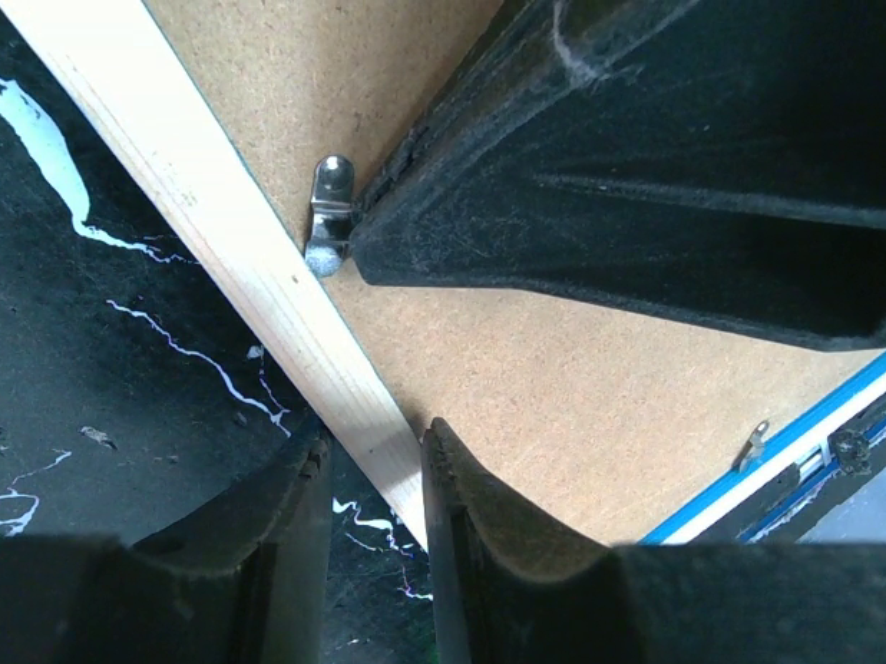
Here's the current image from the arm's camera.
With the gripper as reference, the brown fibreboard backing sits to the right.
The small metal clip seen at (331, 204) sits 6 cm from the gripper's fingertips.
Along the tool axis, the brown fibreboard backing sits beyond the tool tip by 2 cm.
